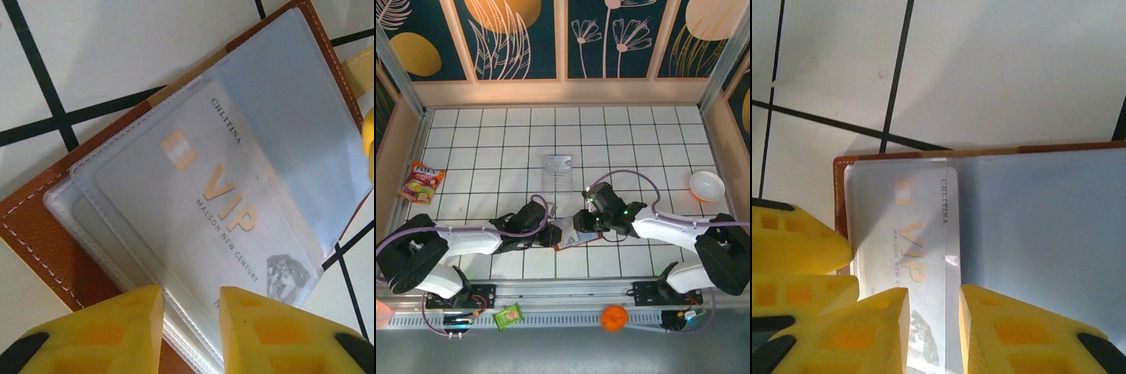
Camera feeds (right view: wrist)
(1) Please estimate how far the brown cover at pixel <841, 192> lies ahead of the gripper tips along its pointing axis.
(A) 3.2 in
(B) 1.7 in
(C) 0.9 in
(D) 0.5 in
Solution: A
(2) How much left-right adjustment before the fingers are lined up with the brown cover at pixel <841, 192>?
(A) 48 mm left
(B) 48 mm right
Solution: A
